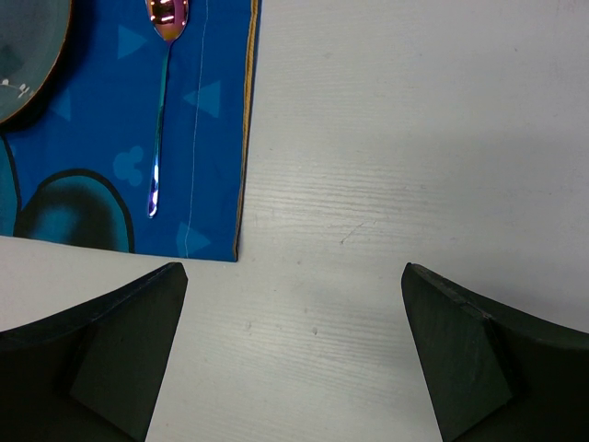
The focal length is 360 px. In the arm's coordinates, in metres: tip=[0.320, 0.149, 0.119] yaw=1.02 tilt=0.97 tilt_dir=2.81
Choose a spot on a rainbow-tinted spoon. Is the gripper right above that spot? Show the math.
Rainbow-tinted spoon: pixel (168, 14)
Spot straight below the gripper: (342, 260)
Offset right in the picture ≈ -0.139 m
Offset up in the picture ≈ 0.203 m
Picture right, in the arm's axes = (cos(yaw), sin(yaw)) = (cos(1.02), sin(1.02)) = (0.523, 0.852)
Picture up, in the arm's axes = (-sin(yaw), cos(yaw)) = (-0.852, 0.523)
Move = offset right × picture right + offset up × picture up = -0.139 × (0.523, 0.852) + 0.203 × (-0.852, 0.523) = (-0.246, -0.012) m
Goal = tip + move = (0.320, 0.149) + (-0.246, -0.012) = (0.074, 0.137) m
Distance to move = √((-0.246)² + (-0.012)²) = 0.246 m
Lined up (within 0.02 m)? 0.246 ≥ 0.02, so no
